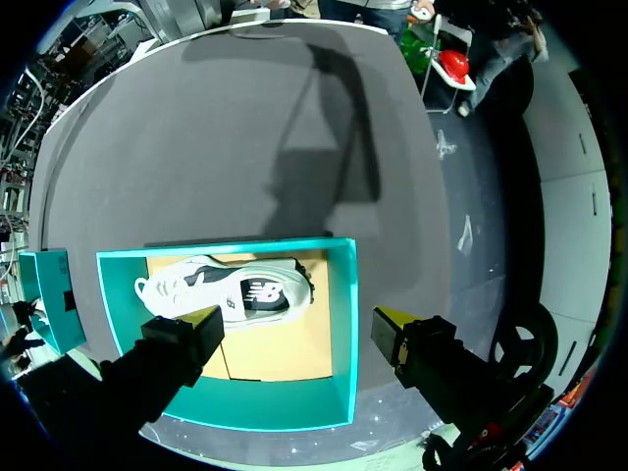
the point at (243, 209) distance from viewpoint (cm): 34.7
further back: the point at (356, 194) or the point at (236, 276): point at (356, 194)
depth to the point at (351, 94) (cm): 36.6
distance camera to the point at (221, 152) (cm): 34.3
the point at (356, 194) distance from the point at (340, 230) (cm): 7.2
